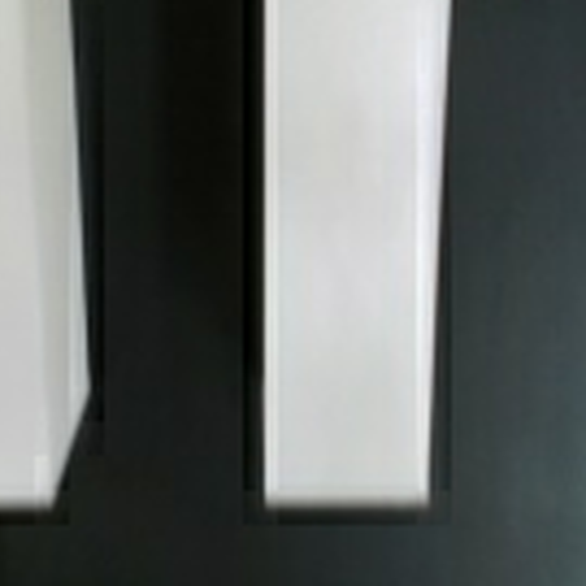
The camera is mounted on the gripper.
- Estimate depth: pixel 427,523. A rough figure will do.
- 168 mm
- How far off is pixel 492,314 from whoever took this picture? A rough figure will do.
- 159 mm
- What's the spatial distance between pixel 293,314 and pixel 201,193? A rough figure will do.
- 35 mm
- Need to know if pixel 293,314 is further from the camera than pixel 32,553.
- no
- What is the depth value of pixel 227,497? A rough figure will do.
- 164 mm
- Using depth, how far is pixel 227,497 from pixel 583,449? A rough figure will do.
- 84 mm
